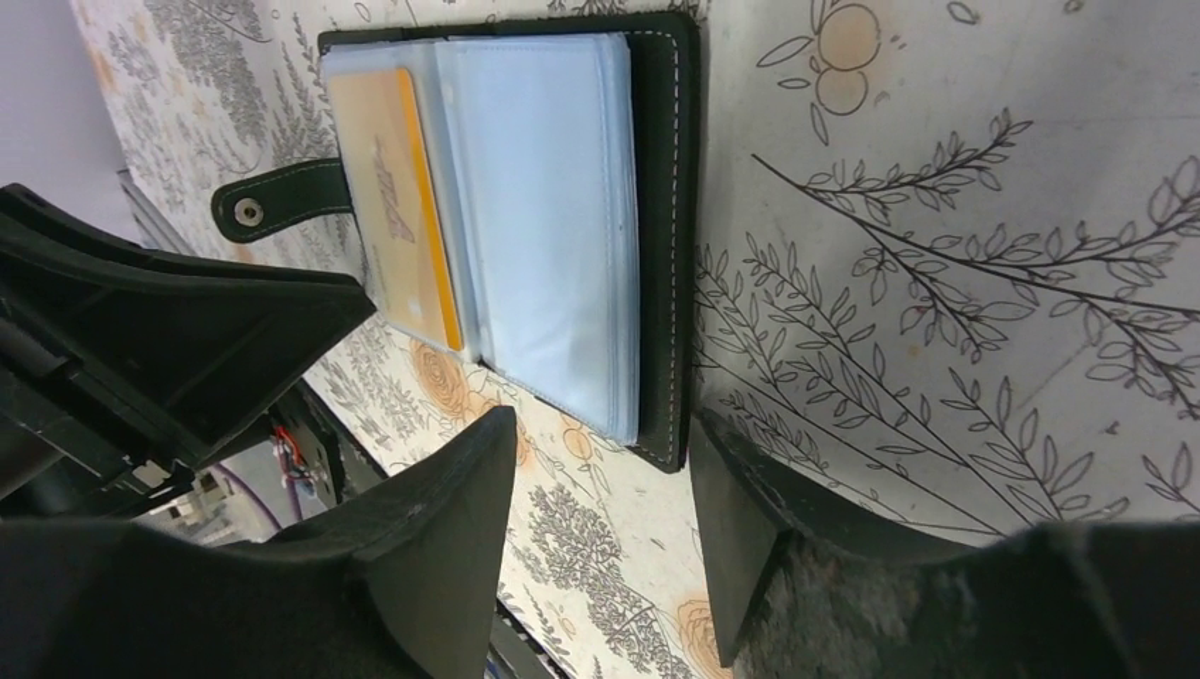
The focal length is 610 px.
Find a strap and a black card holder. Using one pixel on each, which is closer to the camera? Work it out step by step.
Strap: at (293, 194), depth ≈ 22.3 cm
Black card holder: at (660, 34), depth ≈ 11.2 cm
Compare the depths: 11.2 < 22.3
Closer: black card holder
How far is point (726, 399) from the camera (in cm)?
14.3
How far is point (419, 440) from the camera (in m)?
0.288
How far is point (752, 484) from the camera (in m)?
0.095
